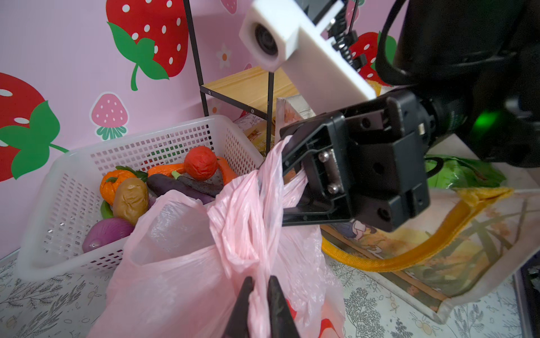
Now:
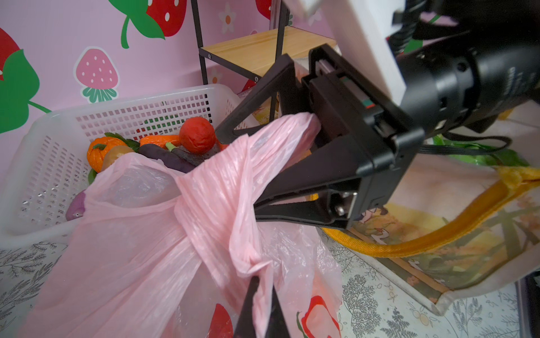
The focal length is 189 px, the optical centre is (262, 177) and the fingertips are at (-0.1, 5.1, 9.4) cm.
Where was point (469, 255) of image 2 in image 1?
[456, 263]
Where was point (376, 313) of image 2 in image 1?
[380, 324]
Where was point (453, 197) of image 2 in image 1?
[432, 213]
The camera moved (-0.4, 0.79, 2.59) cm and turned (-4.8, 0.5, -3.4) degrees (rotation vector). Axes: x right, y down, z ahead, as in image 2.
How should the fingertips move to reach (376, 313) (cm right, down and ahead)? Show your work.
In image 1: (380, 324)
Lens distortion: small, but non-square pixels can throw off triangulation
Depth by eye ≈ 26.3 cm
Right of the camera ≈ 16.1 cm
Down from the camera ≈ 17.6 cm
From the fingertips = (right, down, depth) - fingertips = (16.1, 17.6, 26.3) - (-0.1, 5.1, 9.4) = (16.2, 12.5, 16.9) cm
Would the fingertips close on that exact spot? no
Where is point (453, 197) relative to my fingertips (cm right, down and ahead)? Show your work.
In image 1: (432, 213)
Lens distortion: small
With the camera's turn undone = (432, 213) rotated by (4.8, -0.5, 3.4) degrees = (425, 206)
Parallax in x = 425 - 453 = -28 px
Pixels from centre = 425 - 262 = 163 px
Depth = (focal length * move right - pixels from centre * move ahead) / parallax = (189 * (-0.4) - 163 * 2.59) / (-28) = (-75.6 - 422.17) / (-28) = -497.77 / (-28) = 17.8 cm
Right of the camera ≈ 18.1 cm
Down from the camera ≈ 1.7 cm
From the fingertips = (right, down, depth) - fingertips = (18.1, 1.7, 17.8) - (-0.1, 5.1, 9.4) = (18.2, -3.4, 8.4) cm
Would the fingertips close on that exact spot? no
